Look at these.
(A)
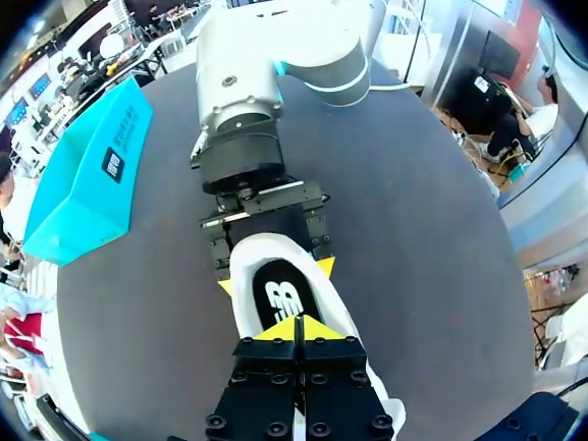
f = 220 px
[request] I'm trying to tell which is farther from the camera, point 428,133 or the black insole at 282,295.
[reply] In terms of distance to the camera, between point 428,133 and the black insole at 282,295 the larger belongs to point 428,133.
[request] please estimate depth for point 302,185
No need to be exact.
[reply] The estimated depth of point 302,185 from the camera is 21 cm.
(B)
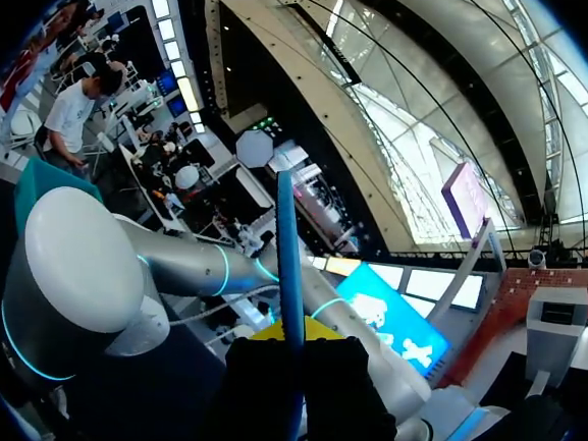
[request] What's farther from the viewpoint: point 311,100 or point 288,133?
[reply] Of point 311,100 and point 288,133, the one with the larger depth is point 288,133.
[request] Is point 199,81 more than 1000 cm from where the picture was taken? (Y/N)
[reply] N
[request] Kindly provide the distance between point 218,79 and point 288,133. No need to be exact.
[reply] The 3D distance between point 218,79 and point 288,133 comes to 311 cm.
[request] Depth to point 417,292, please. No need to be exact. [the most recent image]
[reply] Point 417,292 sits 297 cm from the camera.
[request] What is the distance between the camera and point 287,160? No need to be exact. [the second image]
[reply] The z-distance from the camera to point 287,160 is 668 cm.
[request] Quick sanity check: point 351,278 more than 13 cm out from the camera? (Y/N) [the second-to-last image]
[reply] Y
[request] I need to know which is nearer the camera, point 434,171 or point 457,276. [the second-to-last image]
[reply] Of point 434,171 and point 457,276, the one in front from the camera's view is point 457,276.
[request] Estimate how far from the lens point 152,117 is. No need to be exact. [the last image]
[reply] The camera is separated from point 152,117 by 380 cm.
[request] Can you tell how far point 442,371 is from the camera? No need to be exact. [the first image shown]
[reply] The depth of point 442,371 is 18 cm.
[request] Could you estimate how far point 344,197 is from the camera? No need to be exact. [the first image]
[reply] Point 344,197 sits 29 cm from the camera.
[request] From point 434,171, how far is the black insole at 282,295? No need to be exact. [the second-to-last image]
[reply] The black insole at 282,295 lies at a distance from point 434,171 of about 31 cm.
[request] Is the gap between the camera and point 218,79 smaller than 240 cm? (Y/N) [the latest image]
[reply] N
